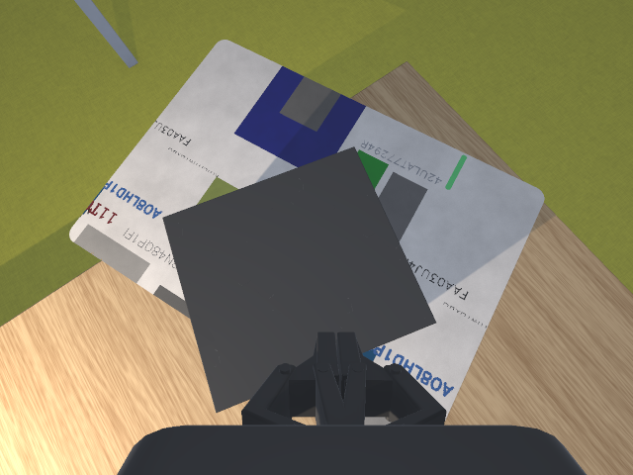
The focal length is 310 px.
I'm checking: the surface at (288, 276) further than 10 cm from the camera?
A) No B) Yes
B)
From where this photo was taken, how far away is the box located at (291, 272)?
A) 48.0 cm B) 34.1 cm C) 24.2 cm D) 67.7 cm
C)
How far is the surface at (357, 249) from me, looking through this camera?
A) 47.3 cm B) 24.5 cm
B)
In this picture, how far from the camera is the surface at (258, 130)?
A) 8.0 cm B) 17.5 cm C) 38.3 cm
C)
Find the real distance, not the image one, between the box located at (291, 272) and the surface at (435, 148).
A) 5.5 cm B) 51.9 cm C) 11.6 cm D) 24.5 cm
D)
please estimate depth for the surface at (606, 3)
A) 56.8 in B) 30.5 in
A)
